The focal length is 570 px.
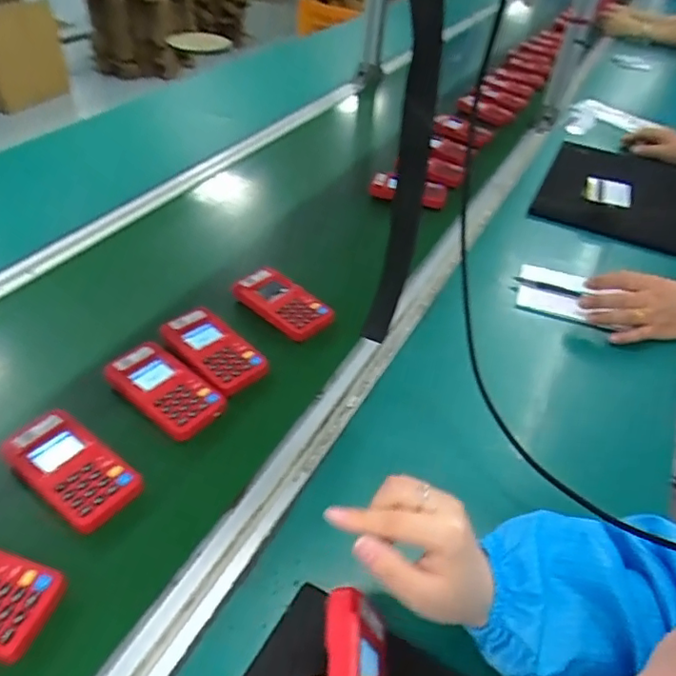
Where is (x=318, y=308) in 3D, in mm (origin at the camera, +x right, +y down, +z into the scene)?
(-23, -36, 685)

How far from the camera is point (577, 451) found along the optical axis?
762mm

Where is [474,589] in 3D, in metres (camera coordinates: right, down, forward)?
(0.087, 0.160, 0.365)

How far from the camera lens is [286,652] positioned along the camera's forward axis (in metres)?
0.403

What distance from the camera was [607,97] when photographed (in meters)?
1.357

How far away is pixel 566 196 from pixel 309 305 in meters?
0.524

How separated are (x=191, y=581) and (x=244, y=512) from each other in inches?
2.75

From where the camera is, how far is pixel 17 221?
182.9cm

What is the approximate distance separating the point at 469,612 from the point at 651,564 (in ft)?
0.475

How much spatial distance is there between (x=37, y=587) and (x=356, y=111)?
4.317 feet

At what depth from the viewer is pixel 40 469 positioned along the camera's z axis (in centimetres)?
49.4

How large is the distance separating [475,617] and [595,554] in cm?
9.2

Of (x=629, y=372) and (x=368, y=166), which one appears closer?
(x=629, y=372)

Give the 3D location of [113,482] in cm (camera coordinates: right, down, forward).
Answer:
(-19.2, 12.4, 49.2)

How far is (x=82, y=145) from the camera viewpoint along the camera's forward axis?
172.7 cm

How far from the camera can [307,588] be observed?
17.14 inches

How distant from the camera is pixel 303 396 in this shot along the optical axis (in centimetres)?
61.4

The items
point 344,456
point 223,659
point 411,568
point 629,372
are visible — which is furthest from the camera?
point 629,372

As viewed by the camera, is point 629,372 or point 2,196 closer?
point 629,372

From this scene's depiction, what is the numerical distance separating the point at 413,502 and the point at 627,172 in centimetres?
91.9

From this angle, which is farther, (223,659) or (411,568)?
(223,659)

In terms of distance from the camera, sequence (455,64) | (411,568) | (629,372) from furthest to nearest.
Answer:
(455,64) > (629,372) > (411,568)

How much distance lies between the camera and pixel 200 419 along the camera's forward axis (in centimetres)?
55.3
